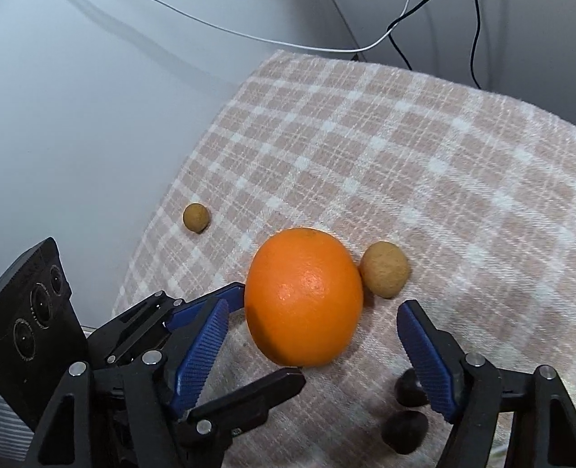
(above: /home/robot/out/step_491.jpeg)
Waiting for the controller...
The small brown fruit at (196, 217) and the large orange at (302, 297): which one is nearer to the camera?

Looks like the large orange.

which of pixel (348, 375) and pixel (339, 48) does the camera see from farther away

Farther: pixel (339, 48)

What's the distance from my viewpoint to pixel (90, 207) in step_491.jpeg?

264 millimeters from the camera.

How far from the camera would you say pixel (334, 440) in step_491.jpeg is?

134 millimeters, roughly.

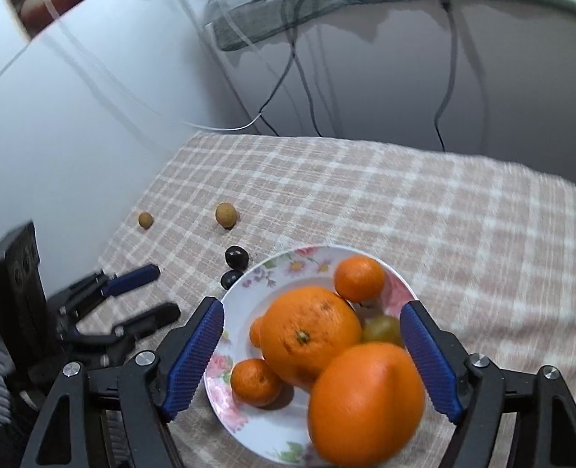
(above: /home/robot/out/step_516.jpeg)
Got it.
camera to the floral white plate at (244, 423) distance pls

It's about 175 millimeters away.

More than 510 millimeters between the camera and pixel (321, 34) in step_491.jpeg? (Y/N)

N

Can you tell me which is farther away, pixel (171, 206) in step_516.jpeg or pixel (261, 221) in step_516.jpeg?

Pixel (171, 206) in step_516.jpeg is further.

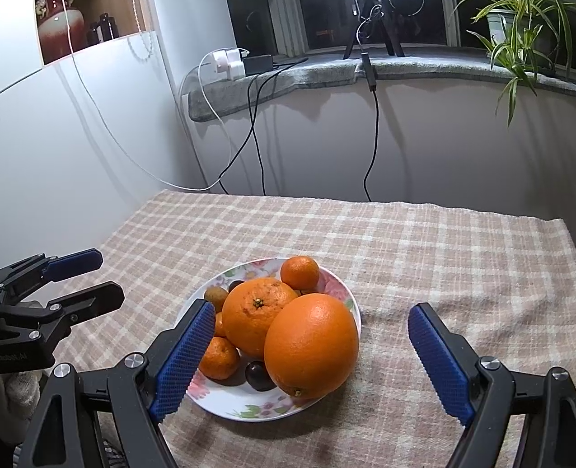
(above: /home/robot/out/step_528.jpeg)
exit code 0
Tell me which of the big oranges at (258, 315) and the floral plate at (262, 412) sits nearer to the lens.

Looks like the floral plate.

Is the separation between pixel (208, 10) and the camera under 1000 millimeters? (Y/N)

Y

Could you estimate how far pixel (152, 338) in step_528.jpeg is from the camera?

About 287 millimeters.

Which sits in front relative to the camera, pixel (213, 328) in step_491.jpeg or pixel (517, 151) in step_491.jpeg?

Going with pixel (213, 328) in step_491.jpeg.

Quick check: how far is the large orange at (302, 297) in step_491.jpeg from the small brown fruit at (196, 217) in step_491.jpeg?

It comes to 158 millimeters.

